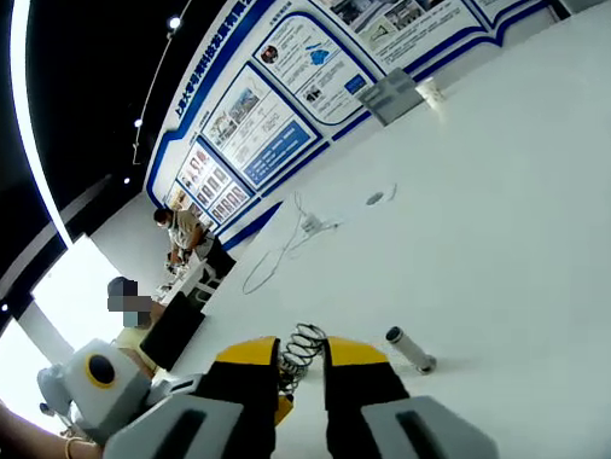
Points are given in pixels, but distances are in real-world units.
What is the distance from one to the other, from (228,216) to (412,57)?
3165 mm

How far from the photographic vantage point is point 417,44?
4.650ft

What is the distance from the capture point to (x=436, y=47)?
1374mm

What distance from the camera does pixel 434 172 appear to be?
0.384 m

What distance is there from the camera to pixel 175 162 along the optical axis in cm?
337.1

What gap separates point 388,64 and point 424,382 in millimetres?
2127

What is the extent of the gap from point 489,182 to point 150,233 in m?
5.143

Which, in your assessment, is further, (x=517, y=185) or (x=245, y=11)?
(x=245, y=11)

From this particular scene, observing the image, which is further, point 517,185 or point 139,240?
point 139,240

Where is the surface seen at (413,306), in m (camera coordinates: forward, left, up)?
(0.222, -0.104, -0.075)

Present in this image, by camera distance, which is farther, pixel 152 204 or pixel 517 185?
pixel 152 204

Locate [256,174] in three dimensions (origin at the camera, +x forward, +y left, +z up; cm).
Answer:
(294.0, 58.3, 65.3)

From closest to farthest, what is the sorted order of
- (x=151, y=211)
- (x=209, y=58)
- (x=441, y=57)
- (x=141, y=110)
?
1. (x=441, y=57)
2. (x=209, y=58)
3. (x=141, y=110)
4. (x=151, y=211)

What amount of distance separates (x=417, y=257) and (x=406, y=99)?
168.8 cm

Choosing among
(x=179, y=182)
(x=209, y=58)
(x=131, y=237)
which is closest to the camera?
(x=209, y=58)

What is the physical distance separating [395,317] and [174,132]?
3.620 meters

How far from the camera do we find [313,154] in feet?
8.146

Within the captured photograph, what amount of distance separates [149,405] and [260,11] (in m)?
2.559

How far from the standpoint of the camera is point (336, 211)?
59.6 cm

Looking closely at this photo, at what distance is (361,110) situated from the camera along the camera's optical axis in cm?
199.6

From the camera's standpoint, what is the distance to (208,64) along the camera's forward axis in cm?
214.3

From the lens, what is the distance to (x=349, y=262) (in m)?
0.377

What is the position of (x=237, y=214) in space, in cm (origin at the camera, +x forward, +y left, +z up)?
(357.7, 98.6, 21.4)
